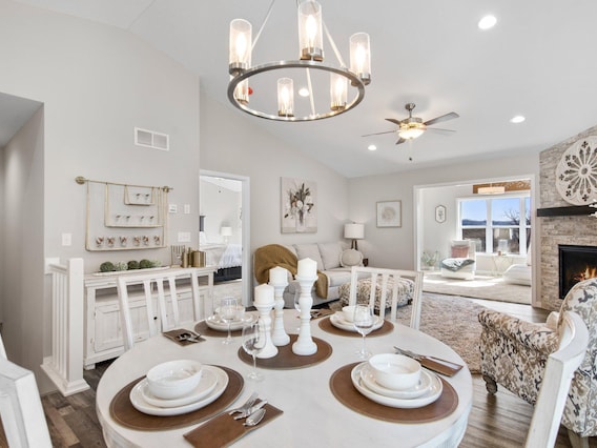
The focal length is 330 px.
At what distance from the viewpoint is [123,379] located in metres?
1.13

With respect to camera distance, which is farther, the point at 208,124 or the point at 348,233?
the point at 348,233

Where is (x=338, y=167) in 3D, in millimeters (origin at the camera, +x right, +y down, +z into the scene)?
(849, -1176, 6834)

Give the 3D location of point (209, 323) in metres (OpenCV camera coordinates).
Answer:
(-0.45, 0.50, 1.66)

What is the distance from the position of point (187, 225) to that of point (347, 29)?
272 cm

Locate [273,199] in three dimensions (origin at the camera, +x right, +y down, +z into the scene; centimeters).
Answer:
(-43, -43, 569)

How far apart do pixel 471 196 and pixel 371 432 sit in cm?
896

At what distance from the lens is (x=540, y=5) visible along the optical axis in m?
2.58

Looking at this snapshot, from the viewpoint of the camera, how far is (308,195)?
6.31m

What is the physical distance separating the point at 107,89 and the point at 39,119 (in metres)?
0.67

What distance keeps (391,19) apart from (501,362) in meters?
2.91

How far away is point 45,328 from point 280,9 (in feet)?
11.9

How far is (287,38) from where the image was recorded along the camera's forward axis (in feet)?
11.1

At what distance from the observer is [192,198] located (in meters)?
3.99

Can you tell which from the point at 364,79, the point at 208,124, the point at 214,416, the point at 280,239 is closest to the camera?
the point at 214,416

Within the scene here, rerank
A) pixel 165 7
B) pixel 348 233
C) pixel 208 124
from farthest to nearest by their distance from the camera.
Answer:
pixel 348 233 > pixel 208 124 > pixel 165 7

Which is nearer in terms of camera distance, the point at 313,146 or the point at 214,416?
the point at 214,416

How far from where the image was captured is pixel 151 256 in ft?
12.0

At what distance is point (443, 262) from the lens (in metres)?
7.98

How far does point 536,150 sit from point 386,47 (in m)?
3.31

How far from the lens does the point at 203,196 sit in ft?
27.8

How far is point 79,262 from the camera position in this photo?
8.16 feet

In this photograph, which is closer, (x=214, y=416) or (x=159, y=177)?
(x=214, y=416)
